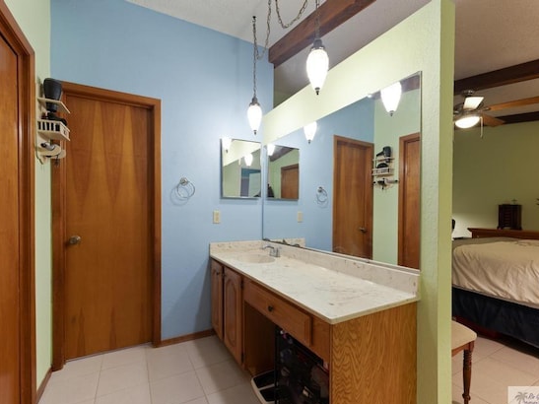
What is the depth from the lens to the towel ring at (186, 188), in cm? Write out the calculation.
Edges: (185, 177), (185, 199)
Actual size parallel to the image plane ≈ 20.0 cm
Apparent size = 199 - 177 = 22 px
Focal length ≈ 260 px
Distance = focal length * actual size / apparent size = 260 * 20.0 / 22 = 236.4 cm
